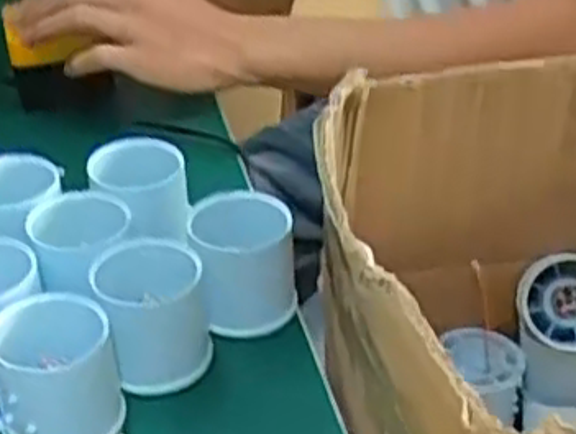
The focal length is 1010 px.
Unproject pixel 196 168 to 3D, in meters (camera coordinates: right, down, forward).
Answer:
(-0.061, -0.032, 0.666)

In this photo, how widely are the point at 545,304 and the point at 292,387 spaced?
193 mm

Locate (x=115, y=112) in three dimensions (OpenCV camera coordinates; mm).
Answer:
(-118, -72, 687)

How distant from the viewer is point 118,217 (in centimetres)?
50.1

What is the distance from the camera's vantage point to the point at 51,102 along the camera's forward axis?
2.284 ft

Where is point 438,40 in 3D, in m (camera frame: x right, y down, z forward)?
(0.110, -0.128, 0.743)

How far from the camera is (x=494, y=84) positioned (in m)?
0.512

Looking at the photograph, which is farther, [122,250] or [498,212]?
[498,212]

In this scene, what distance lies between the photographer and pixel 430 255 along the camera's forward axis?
1.946ft

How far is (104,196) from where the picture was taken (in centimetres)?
51.6

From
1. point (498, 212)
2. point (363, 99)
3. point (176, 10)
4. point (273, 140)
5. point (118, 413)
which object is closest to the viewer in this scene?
point (118, 413)

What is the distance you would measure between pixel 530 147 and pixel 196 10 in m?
0.286

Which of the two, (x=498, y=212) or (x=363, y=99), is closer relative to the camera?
(x=363, y=99)

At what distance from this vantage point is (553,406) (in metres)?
0.601

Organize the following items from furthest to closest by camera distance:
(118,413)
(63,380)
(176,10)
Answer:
(176,10) → (118,413) → (63,380)

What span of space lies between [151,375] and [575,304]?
256 millimetres

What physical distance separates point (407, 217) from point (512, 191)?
0.059 metres

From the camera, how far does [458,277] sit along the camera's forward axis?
0.606m

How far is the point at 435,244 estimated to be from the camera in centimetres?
58.9

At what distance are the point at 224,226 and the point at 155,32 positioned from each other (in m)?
0.252

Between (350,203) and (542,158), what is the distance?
106 mm

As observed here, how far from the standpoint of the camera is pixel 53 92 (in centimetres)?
69.3

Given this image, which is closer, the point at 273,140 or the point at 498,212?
the point at 498,212
